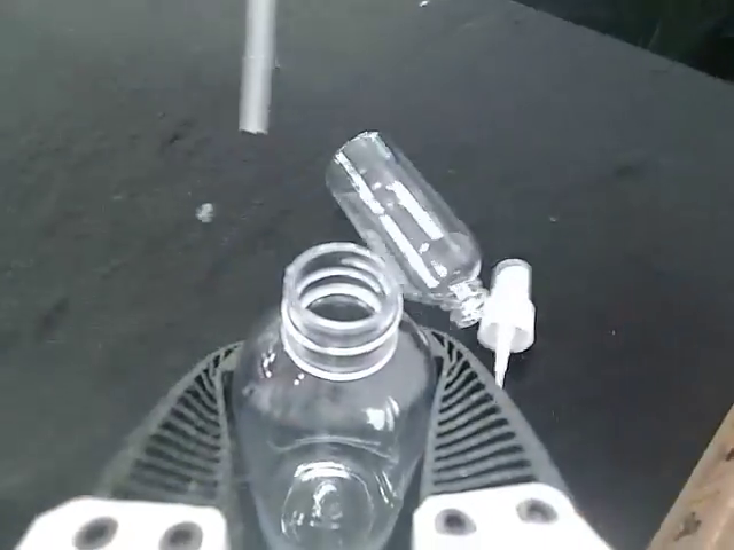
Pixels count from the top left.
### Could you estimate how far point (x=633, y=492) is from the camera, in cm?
19.9

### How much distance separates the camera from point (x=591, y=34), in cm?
37.3

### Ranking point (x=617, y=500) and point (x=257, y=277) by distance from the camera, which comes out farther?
point (x=257, y=277)

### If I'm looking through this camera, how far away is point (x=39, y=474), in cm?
21.0

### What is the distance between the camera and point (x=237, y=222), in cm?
27.9

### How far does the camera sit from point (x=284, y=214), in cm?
28.2

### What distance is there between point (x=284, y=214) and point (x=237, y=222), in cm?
2.5

